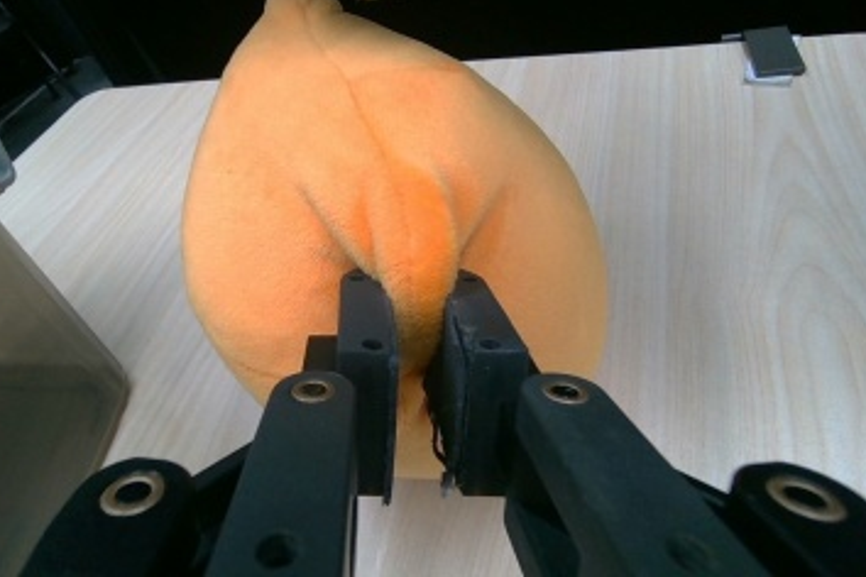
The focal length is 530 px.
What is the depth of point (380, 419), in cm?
8.0
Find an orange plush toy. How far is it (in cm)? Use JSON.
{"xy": [377, 167], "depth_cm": 9.4}
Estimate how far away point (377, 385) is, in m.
0.08
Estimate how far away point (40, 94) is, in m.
2.20
